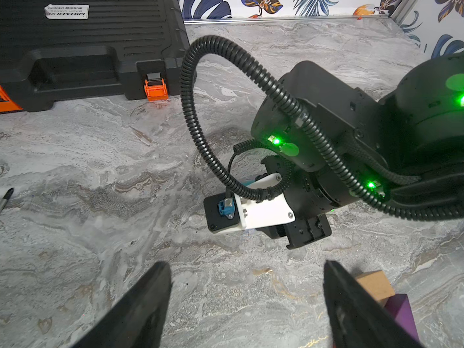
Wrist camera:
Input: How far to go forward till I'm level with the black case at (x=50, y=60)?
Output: Close to 0.304m.
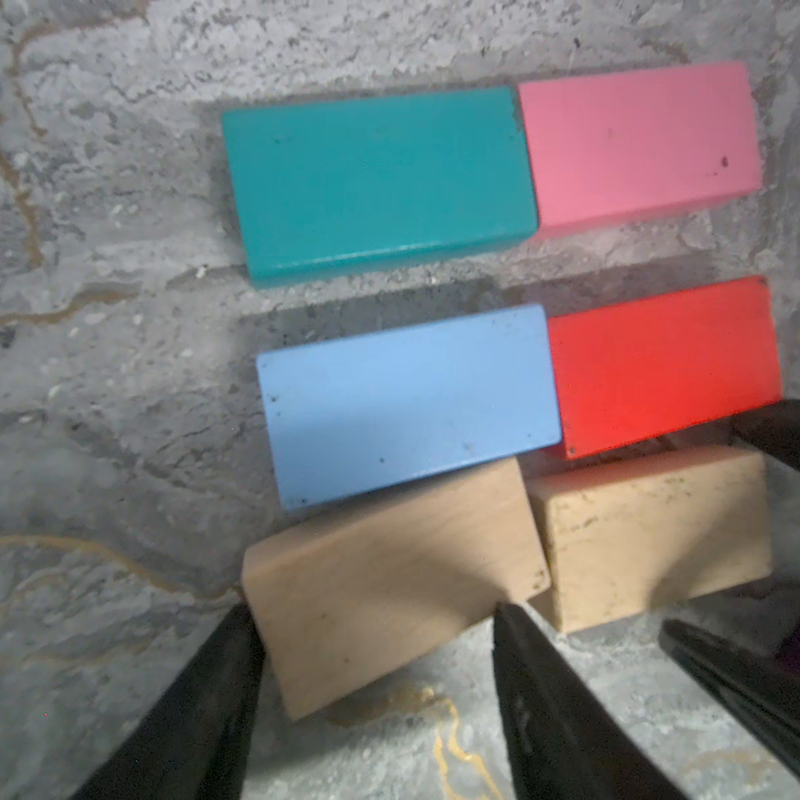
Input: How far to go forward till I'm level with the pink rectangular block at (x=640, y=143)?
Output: Close to 0.047m.
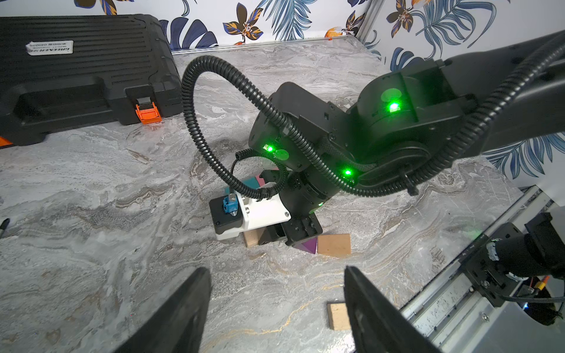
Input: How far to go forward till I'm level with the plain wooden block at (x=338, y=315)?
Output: Close to 0.105m.
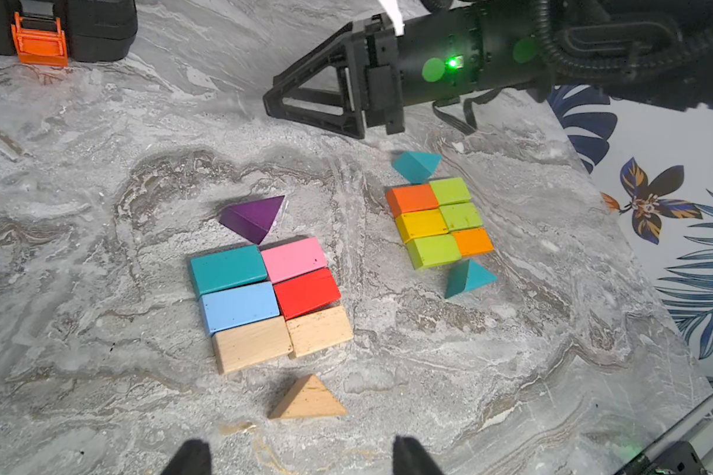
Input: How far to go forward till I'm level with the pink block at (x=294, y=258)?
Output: Close to 0.246m.
